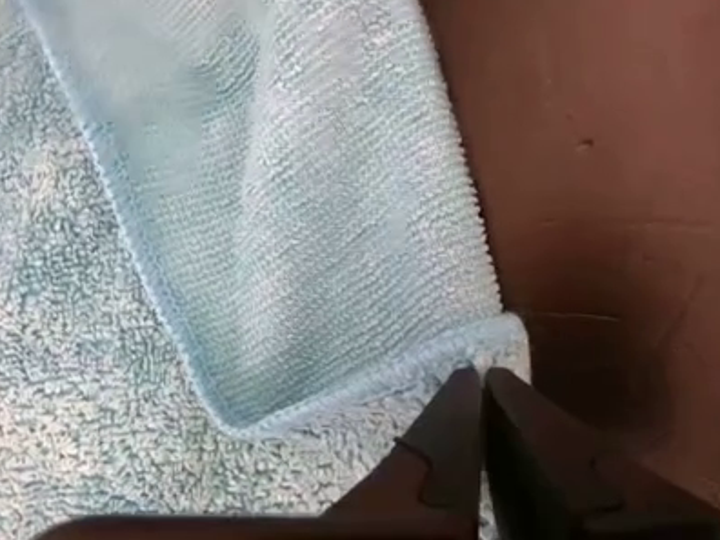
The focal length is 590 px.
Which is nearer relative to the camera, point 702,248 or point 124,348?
point 702,248

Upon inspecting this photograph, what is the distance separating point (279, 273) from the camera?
0.132m

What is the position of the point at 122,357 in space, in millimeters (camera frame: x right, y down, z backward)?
(-61, 23, -159)

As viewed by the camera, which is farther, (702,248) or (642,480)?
(702,248)

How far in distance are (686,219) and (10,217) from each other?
172mm

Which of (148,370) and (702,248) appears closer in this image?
(702,248)

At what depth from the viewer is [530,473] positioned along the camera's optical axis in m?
0.070

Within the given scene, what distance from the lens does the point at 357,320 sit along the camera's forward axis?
0.127 metres

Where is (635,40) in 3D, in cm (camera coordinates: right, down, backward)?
(5.8, -4.8, -12.0)

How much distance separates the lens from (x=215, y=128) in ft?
0.466

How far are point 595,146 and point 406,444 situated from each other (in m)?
0.082

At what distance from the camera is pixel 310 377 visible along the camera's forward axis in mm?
131

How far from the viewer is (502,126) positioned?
12.8 cm

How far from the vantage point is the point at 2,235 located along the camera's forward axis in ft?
0.567

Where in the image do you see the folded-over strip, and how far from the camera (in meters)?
(500,340), 0.113 meters

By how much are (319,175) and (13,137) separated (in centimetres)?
9.8

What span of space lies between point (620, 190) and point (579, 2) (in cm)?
4.1

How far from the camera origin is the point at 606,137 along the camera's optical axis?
0.398ft
